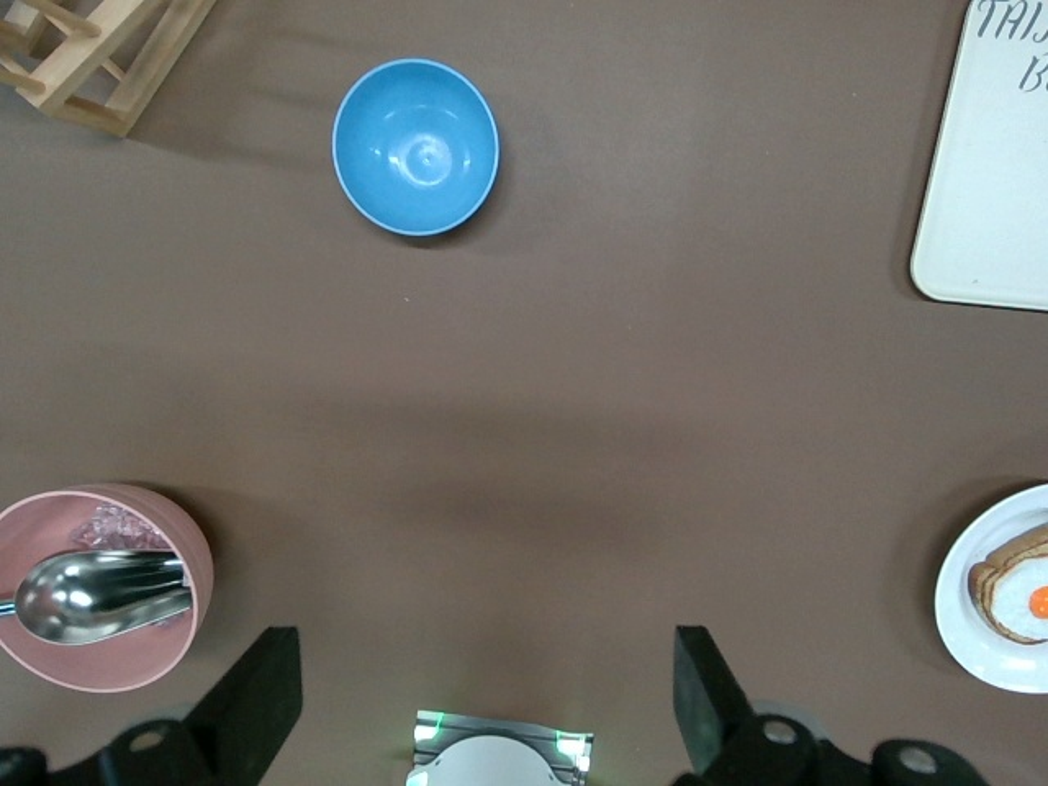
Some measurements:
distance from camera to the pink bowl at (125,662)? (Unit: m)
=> That's 0.607 metres.
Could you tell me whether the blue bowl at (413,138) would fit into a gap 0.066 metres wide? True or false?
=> False.
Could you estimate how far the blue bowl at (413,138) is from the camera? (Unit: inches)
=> I'd estimate 21.4 inches.
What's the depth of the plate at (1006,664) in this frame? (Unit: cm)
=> Close to 63.4 centimetres.
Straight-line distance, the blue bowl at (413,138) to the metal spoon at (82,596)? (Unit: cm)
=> The distance is about 51.9 centimetres.
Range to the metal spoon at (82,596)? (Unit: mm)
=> I'd say 586 millimetres.
